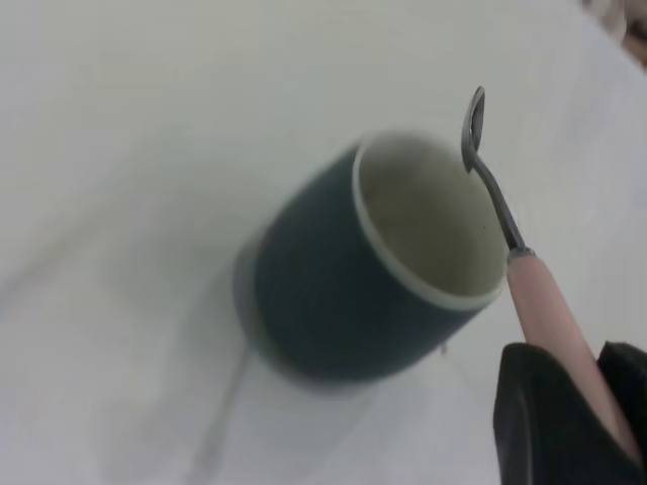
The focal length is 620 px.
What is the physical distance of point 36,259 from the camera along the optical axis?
0.24 meters

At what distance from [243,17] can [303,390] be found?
21.8 centimetres

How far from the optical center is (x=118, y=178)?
27.2 cm

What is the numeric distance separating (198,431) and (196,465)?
1.2cm

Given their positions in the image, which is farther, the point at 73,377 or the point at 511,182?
the point at 511,182

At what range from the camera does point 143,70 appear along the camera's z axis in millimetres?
306

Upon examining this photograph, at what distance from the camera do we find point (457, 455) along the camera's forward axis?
29.6 centimetres

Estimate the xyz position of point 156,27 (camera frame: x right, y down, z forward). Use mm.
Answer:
(-90, -115, 323)

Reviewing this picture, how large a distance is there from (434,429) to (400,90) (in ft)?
0.72

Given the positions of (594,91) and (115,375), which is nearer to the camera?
(115,375)

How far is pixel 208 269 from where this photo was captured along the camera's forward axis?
273 mm

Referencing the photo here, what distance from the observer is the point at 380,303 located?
0.731 feet

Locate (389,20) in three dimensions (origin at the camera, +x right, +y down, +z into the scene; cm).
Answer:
(4.2, -16.1, 43.7)

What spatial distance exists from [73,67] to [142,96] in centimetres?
3.2

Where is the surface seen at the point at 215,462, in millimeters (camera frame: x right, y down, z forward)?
(-44, 81, 238)

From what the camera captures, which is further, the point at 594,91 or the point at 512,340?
the point at 594,91

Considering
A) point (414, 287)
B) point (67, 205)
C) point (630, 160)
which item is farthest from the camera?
point (630, 160)

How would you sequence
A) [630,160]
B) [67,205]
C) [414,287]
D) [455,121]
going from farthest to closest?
[630,160], [455,121], [67,205], [414,287]

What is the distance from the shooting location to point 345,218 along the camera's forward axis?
0.22 meters

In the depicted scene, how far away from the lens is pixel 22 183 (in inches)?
9.84

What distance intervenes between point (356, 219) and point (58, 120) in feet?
0.48

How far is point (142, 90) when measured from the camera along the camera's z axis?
30.0 centimetres

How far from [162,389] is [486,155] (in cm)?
27.5
